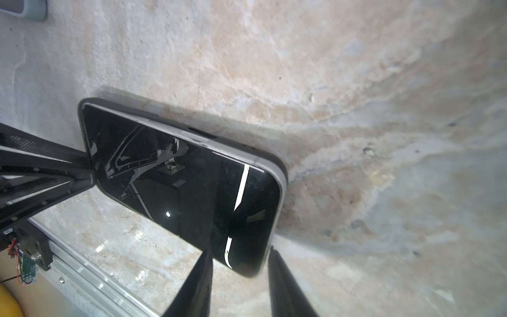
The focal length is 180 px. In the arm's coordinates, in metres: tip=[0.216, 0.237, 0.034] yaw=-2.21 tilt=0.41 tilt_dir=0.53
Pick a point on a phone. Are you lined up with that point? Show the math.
Phone: pixel (206, 185)
Spot straight below the gripper: (245, 244)
Gap right in the picture ~ -0.022 m
Gap up in the picture ~ 0.033 m
Picture right, in the arm's axes = (cos(yaw), sin(yaw)) = (cos(-2.21), sin(-2.21)) = (-0.597, -0.803)
Picture up, in the arm's axes = (-sin(yaw), cos(yaw)) = (0.803, -0.597)
Move = gap right * picture right + gap up * picture up = -0.022 * (-0.597, -0.803) + 0.033 * (0.803, -0.597) = (0.040, -0.002) m
New position = tip + move = (0.216, 0.237) + (0.040, -0.002) = (0.256, 0.235) m
Distance to move = sqrt(0.040**2 + (-0.002)**2) = 0.040 m
Lined up (within 0.02 m)? 0.040 >= 0.02, so no
